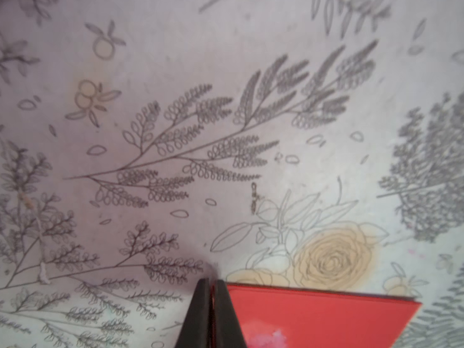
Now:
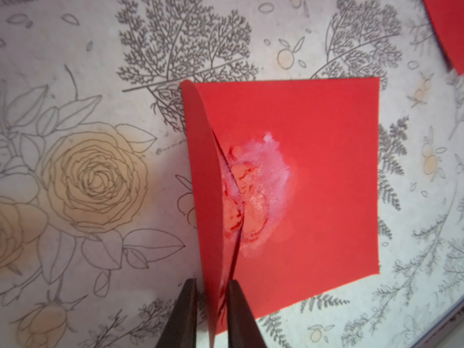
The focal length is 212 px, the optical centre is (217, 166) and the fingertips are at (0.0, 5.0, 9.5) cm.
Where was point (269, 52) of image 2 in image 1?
out of view
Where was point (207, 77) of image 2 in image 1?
[460, 183]
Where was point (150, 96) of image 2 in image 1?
[399, 200]
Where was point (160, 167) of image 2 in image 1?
[381, 256]
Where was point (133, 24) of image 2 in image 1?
[411, 137]
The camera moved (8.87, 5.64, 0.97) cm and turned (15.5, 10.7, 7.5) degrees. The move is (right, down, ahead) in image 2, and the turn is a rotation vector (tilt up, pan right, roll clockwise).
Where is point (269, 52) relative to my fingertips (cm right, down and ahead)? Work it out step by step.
Same point in image 1: out of view, so can't triangulate
Depth by eye ≈ 9.9 cm
Right of the camera ≈ 2.4 cm
Down from the camera ≈ -5.0 cm
From the fingertips = (right, down, depth) − fingertips = (2.4, -5.0, 9.9) − (0.0, 5.0, 9.5) = (2.4, -10.0, 0.4) cm
Between the fingers? no
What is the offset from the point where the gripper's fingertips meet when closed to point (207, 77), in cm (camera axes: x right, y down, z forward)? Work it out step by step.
Same point in image 1: (460, 183)
Lens distortion: small
With the camera's turn undone = (460, 183) rotated by (-15.5, -10.7, -7.5) degrees = (394, 209)
Shift in x = 394 − 207 = 187 px
Pixels from centre = 394 − 217 = 177 px
Depth = (focal length × move right − pixels from centre × move ahead) ÷ shift = (212 × 8.87 − 177 × 0.97) ÷ 187 = (1880.44 − 171.69) ÷ 187 = 1708.75 ÷ 187 = 9.1 cm
Right of the camera ≈ -0.4 cm
Down from the camera ≈ -3.6 cm
From the fingertips = (right, down, depth) − fingertips = (-0.4, -3.6, 9.1) − (0.0, 5.0, 9.5) = (-0.4, -8.6, -0.4) cm
Between the fingers? no
